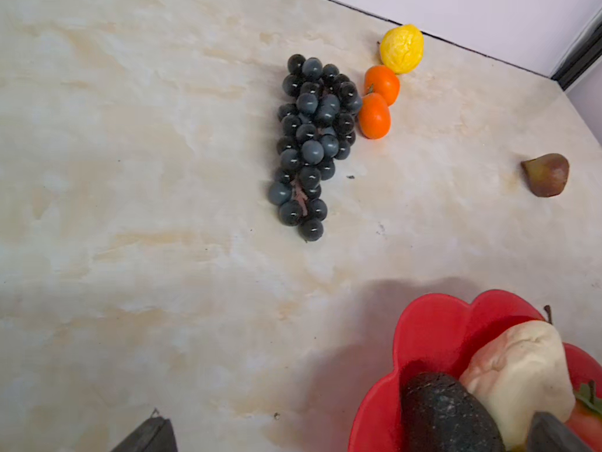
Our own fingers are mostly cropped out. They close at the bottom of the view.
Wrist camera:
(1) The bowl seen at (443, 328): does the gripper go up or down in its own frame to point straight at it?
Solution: You'd move down.
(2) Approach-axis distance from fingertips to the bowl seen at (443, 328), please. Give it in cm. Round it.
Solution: About 16 centimetres, forward only.
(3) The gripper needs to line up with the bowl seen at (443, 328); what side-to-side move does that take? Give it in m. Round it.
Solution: Should be 0.07 metres to the right.
